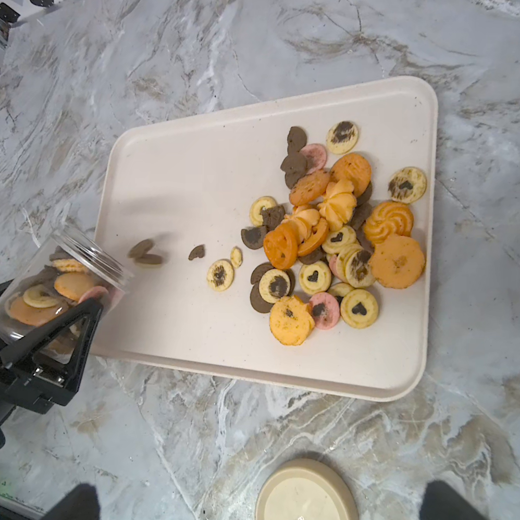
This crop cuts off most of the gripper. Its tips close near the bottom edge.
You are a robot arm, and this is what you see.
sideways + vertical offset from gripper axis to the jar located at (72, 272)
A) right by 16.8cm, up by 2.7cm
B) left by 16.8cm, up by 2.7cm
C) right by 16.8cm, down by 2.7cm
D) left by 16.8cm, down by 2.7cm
D
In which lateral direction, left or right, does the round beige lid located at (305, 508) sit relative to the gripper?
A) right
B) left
A
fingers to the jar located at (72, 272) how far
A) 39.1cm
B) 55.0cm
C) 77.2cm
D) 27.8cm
D
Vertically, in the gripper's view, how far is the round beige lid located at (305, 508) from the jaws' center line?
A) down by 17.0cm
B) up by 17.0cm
A
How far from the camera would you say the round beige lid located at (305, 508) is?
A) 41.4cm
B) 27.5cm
B
